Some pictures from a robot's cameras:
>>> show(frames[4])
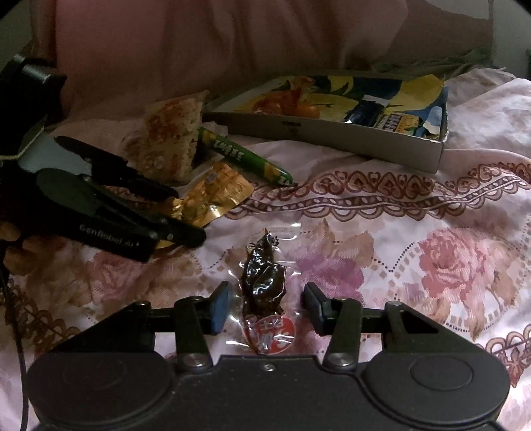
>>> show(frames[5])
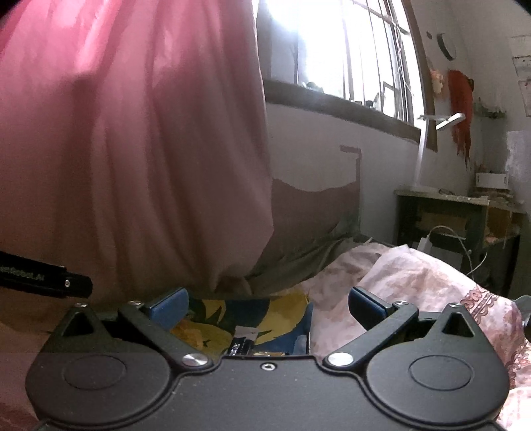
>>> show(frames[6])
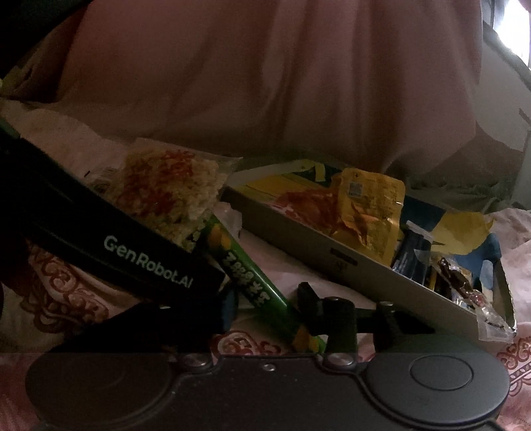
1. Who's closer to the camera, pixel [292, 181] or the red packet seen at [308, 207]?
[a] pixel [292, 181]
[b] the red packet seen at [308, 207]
b
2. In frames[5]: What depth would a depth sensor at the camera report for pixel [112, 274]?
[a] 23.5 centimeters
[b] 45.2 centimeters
b
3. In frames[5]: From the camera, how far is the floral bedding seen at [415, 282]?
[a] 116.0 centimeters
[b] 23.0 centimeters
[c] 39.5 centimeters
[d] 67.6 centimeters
c
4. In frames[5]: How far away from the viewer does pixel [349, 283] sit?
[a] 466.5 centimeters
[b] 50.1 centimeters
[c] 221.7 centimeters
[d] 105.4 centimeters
b
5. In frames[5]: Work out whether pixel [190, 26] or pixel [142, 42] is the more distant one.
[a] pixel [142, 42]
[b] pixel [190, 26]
b
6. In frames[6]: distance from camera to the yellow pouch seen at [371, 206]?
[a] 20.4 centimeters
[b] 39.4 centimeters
a
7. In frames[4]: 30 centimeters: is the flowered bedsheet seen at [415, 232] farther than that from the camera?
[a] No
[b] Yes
a
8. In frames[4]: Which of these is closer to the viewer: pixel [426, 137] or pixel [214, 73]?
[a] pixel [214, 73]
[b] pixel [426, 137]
b
